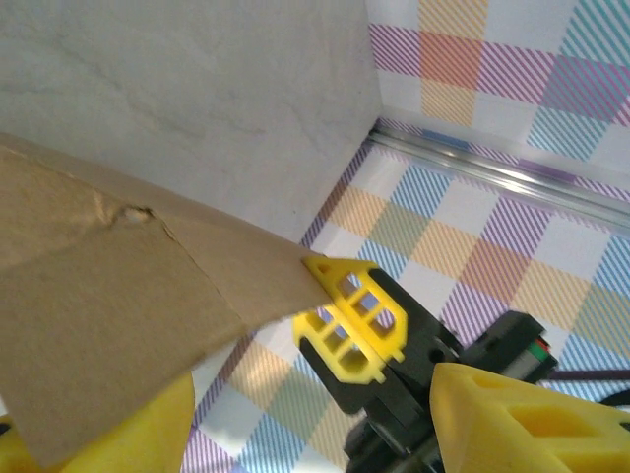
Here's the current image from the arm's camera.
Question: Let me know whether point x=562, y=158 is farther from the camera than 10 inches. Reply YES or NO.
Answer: YES.

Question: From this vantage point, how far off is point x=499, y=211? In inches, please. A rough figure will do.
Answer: 27 inches.

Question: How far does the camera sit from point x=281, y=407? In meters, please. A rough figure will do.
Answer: 0.64 meters.

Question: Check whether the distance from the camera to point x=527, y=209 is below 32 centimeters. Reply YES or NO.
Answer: NO.

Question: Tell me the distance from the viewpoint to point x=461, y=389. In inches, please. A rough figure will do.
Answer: 3 inches.

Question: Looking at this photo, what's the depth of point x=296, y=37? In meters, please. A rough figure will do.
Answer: 0.45 meters.

